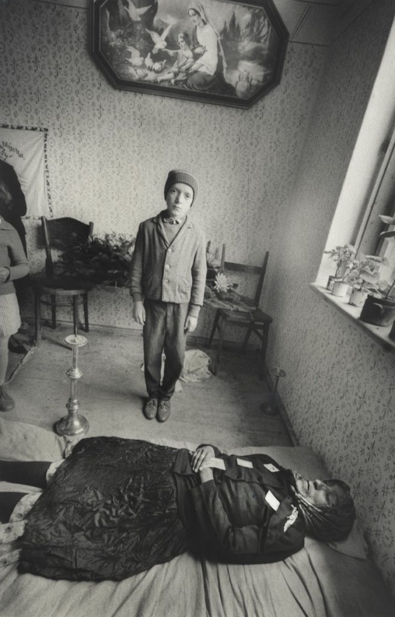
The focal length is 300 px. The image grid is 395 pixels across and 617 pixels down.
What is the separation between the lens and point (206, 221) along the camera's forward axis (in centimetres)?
319

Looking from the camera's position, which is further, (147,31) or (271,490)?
(147,31)

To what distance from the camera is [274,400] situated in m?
2.52

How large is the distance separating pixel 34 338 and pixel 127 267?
3.73 ft

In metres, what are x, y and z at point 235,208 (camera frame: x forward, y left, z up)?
(3.15, -0.40, 1.05)

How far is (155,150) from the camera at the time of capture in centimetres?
298

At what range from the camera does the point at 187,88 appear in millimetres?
2744

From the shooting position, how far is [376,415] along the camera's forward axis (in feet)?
4.68

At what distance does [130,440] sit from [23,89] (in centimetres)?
325

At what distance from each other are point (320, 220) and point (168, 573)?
7.62 ft

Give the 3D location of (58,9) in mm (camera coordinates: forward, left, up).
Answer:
(2578, 1196, 2560)

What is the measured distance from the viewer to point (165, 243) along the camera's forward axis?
193 centimetres

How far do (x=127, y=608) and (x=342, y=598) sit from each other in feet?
2.66

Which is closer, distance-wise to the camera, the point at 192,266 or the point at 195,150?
the point at 192,266

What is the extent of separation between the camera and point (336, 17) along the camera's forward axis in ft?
8.09

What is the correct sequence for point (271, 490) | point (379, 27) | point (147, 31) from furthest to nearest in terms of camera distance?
point (147, 31)
point (379, 27)
point (271, 490)

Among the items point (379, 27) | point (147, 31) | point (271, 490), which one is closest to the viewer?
point (271, 490)

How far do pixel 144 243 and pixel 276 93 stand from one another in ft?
6.86

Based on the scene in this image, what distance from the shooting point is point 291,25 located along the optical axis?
2541 millimetres

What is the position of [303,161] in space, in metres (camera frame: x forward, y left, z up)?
(2.92, -1.03, 1.42)

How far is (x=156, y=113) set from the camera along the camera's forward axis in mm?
2865

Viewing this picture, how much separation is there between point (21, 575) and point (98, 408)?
116 cm

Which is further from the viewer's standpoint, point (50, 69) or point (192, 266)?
point (50, 69)
